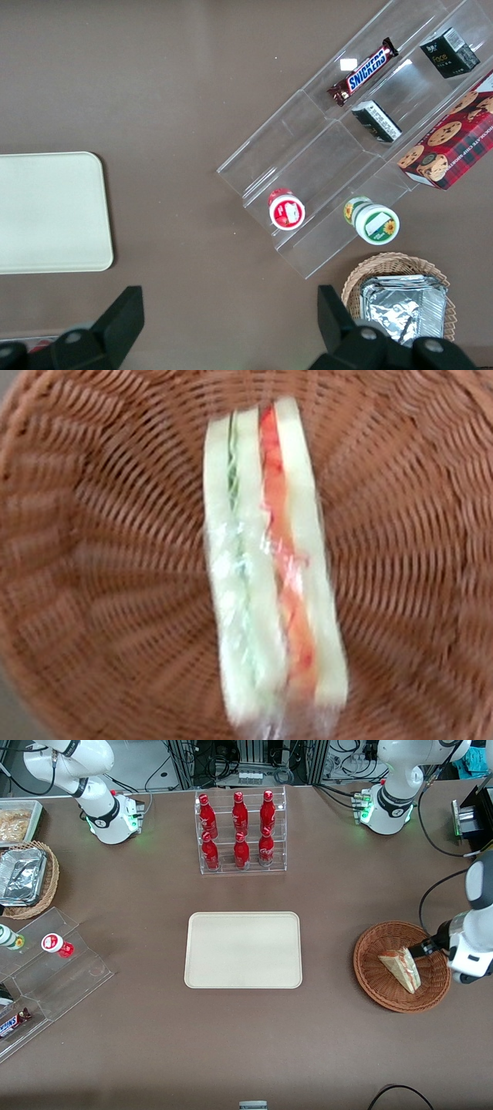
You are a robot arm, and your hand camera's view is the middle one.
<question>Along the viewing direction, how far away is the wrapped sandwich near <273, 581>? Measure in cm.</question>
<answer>Around 25.1 centimeters</answer>
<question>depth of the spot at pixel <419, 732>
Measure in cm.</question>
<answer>Around 33.1 centimeters</answer>
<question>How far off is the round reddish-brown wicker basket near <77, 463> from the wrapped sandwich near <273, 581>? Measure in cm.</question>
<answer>Around 14.4 centimeters</answer>
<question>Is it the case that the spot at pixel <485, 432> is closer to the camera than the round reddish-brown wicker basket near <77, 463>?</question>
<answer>Yes</answer>
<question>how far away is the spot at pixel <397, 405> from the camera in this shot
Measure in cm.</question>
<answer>Around 31.4 centimeters</answer>
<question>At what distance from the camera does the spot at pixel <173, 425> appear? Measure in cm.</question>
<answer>Around 33.0 centimeters</answer>
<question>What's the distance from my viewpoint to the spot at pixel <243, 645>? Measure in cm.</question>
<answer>Around 24.5 centimeters</answer>
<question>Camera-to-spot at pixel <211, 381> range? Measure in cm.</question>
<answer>Around 32.0 centimeters</answer>
